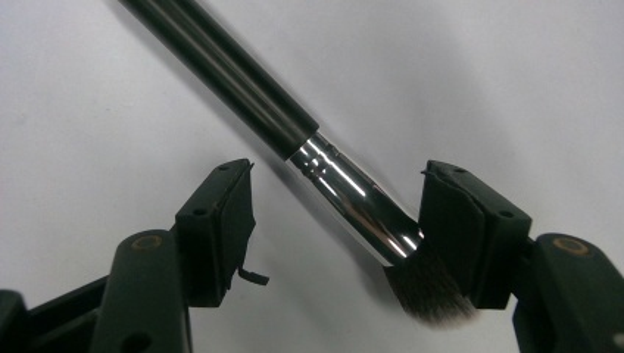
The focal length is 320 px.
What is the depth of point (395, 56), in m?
0.116
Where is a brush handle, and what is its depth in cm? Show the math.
Location: (175, 19)
Edge pixels: (204, 81), (239, 45)
Span in pixels = √((239 − 204)² + (81 − 45)²) = 50 px
True span ≈ 1.5 cm
Depth = focal length × true span ÷ span in pixels = 320 × 1.5 ÷ 50 = 9.6 cm
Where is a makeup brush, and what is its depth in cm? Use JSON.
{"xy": [373, 218], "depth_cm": 10.3}
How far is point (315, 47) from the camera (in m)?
0.112
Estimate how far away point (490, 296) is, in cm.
7.3
